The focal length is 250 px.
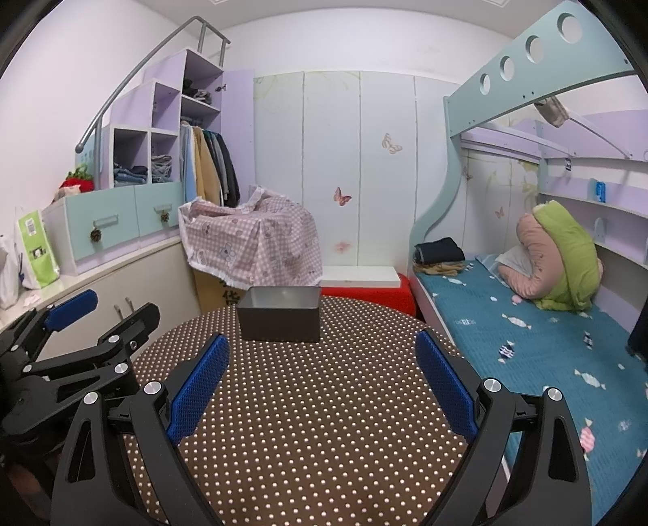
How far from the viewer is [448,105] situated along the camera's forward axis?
130.1 cm

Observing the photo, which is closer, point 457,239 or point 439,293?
point 439,293

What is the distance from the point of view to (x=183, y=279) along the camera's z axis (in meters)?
1.15

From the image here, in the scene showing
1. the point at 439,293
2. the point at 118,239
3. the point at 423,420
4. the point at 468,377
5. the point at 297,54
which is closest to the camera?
the point at 468,377

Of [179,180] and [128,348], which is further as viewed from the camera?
[179,180]

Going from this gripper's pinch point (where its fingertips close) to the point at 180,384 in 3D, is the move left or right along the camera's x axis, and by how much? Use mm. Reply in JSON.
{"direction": "left", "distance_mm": 50}

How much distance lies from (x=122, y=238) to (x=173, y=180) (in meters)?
0.53

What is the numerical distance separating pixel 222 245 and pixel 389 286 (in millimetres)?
1016

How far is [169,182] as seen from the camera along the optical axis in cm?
109.2

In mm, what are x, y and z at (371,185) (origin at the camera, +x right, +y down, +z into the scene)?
(361, -591, 1659)

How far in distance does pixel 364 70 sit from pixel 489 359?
1911mm

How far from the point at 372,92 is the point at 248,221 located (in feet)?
4.29

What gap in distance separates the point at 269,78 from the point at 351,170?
38.70 inches

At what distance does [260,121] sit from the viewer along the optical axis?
1589mm

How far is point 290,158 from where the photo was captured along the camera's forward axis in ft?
5.46

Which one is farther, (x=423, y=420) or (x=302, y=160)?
(x=302, y=160)

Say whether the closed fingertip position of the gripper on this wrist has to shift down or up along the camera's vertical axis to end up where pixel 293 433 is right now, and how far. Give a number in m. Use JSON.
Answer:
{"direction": "down", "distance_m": 0.154}

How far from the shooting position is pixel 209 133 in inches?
53.13

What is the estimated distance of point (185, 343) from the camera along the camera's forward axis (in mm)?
412

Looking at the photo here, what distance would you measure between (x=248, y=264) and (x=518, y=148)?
6.747 ft

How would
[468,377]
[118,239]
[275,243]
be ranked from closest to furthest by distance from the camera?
1. [468,377]
2. [118,239]
3. [275,243]

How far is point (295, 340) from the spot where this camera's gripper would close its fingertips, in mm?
314

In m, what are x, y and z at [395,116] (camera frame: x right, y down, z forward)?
(0.534, -1.078, 1.465)

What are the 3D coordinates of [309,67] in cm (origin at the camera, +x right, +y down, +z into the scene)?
(-7.6, -149.8, 140.8)

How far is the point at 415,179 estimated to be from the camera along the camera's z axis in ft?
5.23

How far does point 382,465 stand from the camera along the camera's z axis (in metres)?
0.19

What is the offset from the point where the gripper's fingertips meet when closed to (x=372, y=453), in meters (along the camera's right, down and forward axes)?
(0.056, 0.163, 0.083)
